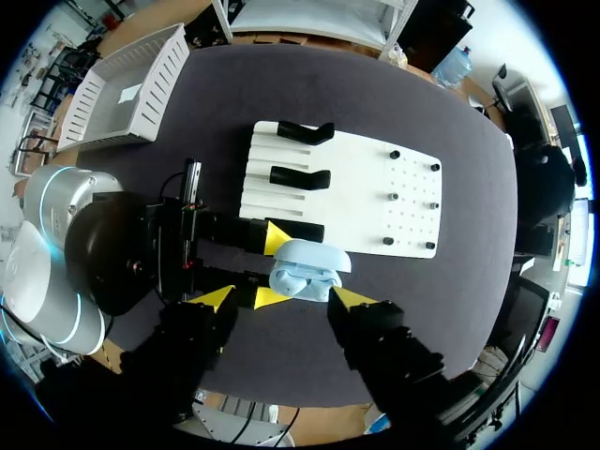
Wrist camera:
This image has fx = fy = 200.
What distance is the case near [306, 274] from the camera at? 125 millimetres.
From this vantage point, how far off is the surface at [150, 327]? 256 millimetres.
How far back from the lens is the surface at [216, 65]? 258 millimetres.
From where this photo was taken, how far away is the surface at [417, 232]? 245 millimetres.
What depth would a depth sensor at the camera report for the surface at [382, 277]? 252 millimetres.
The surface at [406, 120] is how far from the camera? 252 millimetres.
